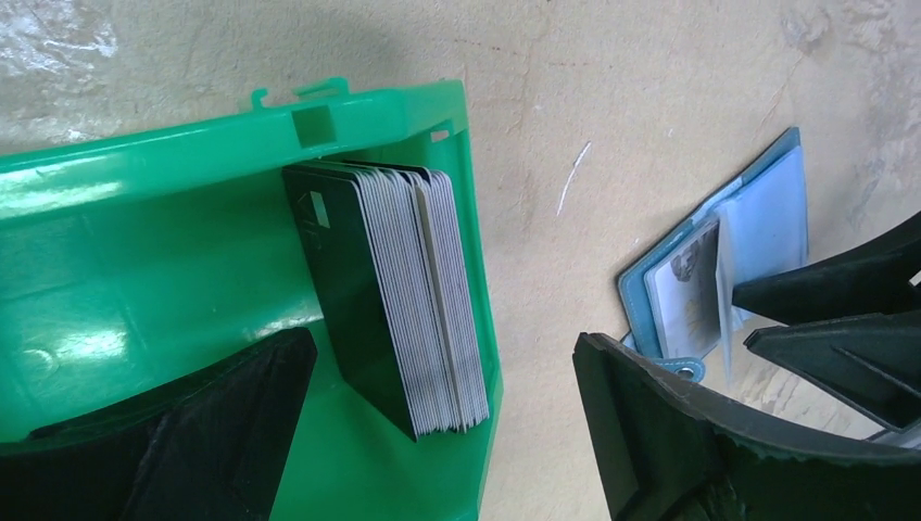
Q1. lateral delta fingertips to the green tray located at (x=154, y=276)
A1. 9.2 centimeters to the left

